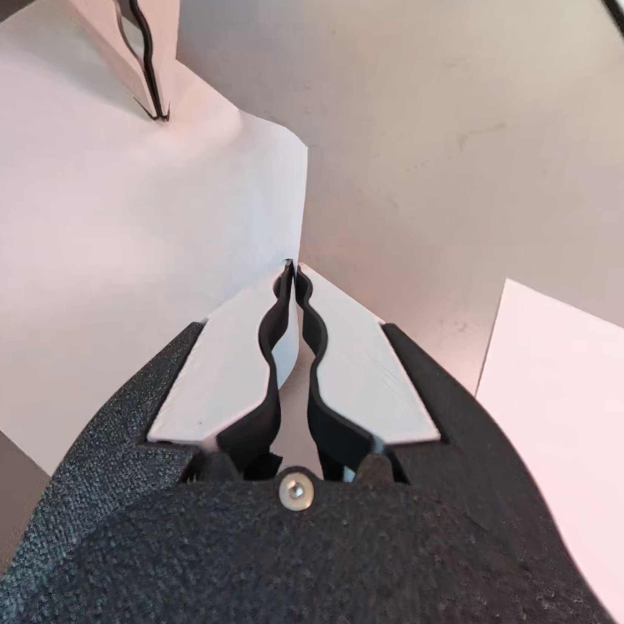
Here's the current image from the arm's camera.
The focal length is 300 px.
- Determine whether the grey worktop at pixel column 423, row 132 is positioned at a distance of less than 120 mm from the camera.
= no
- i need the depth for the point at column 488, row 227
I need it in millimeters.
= 203
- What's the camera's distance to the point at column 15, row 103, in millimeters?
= 166
